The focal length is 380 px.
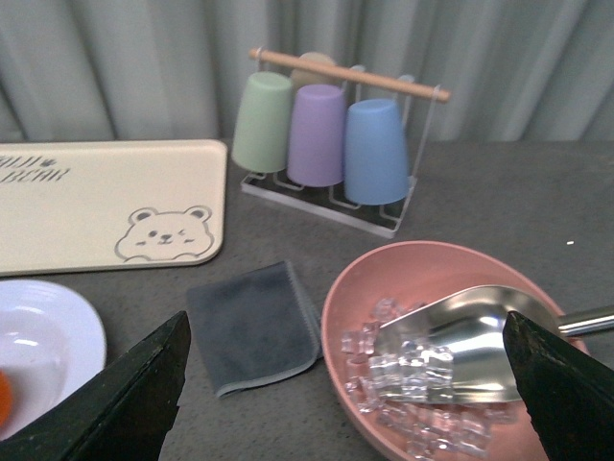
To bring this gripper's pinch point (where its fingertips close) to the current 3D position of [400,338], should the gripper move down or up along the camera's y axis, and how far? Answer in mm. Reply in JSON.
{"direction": "down", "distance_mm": 69}

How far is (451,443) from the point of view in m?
0.301

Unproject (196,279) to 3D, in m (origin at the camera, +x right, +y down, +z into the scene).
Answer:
(-0.129, 0.051, 0.443)

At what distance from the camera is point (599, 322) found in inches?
11.68

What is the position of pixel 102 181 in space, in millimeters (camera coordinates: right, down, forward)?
(-305, -79, 564)

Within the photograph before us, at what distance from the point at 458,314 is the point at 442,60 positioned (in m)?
0.500

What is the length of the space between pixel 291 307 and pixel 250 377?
8.5 centimetres

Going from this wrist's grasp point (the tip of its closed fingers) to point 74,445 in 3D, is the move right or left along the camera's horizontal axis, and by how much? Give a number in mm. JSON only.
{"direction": "left", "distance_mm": 44}

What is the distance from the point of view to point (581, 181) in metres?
0.637

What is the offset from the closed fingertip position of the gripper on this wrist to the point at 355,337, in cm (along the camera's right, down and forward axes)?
(3.6, 7.1, 24.8)

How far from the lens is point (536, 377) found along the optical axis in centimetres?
8.7

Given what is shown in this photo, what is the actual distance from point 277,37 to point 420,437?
56.4 centimetres

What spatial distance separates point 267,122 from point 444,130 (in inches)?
15.59

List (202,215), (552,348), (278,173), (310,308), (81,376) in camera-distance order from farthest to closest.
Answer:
(278,173) → (202,215) → (310,308) → (81,376) → (552,348)

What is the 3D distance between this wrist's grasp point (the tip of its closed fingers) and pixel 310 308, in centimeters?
30.9

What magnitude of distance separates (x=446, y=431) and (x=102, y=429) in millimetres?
310

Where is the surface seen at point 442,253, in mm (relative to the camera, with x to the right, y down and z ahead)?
(127, 17, 359)

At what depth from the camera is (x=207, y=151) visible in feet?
2.102

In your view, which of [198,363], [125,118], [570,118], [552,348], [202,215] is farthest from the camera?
[570,118]

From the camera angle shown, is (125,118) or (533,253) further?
(125,118)

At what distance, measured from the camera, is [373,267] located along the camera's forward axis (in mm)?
352

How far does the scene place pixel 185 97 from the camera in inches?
24.34

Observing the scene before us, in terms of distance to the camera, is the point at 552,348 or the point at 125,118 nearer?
the point at 552,348

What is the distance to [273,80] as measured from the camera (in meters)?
0.458

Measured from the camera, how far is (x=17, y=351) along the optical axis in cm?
36.4

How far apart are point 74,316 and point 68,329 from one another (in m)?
0.014

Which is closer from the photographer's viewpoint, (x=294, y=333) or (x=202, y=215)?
(x=294, y=333)
